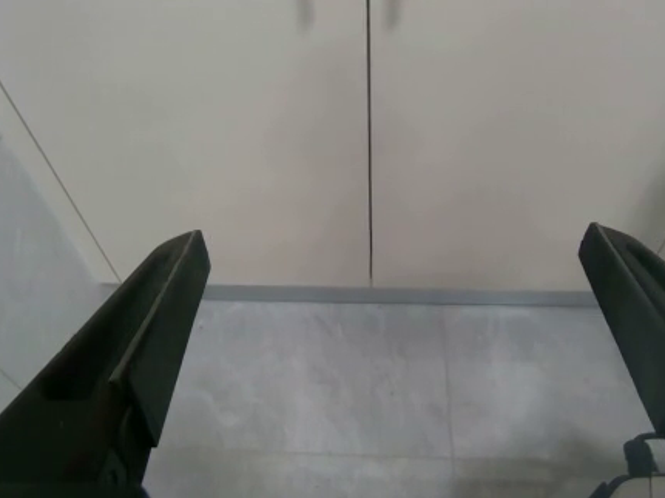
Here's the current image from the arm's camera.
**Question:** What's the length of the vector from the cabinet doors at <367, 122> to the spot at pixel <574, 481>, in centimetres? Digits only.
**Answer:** 53.6

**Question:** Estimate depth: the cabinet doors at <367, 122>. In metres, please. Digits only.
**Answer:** 0.549

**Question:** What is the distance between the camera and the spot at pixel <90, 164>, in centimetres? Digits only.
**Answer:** 60.7

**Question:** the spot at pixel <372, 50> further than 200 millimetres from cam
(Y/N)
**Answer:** Y

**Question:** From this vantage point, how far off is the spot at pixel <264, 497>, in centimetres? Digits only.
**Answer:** 64.8

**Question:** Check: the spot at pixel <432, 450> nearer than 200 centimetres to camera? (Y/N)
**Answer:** Y

